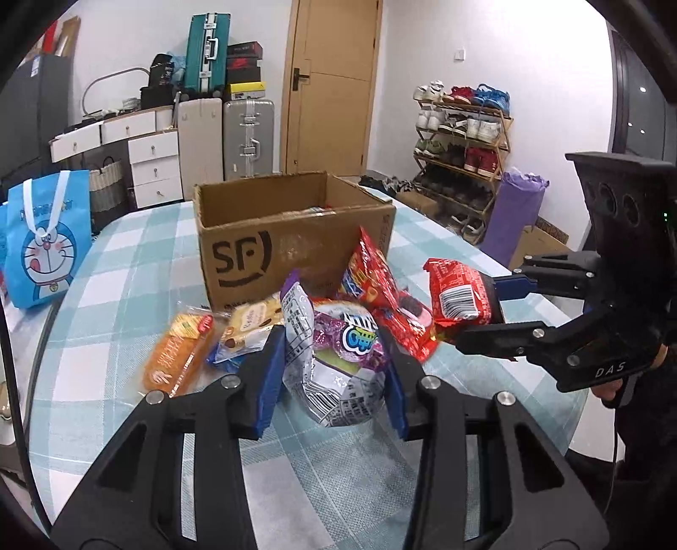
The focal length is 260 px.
How much farther from the camera is the brown cardboard box seen at 288,237 than the purple-and-silver foil snack bag seen at 339,364? A rough figure will do.
13 cm
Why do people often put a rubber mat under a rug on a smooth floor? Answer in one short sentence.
It keeps the rug from slipping when someone steps on it.
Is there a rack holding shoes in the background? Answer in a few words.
Yes, there is.
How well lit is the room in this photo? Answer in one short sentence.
The room is brightly and fairly evenly lit.
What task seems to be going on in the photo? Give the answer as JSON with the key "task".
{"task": "picking up and sorting packaged snacks with grippers"}
Which is further off, the spot at 130,405 or the spot at 125,302?
the spot at 125,302
Can you tell how far the table seen at 127,296 is from the camera? A rough figure will do.
25 cm
Which one's further back, the spot at 185,416 or the spot at 471,230?
the spot at 471,230
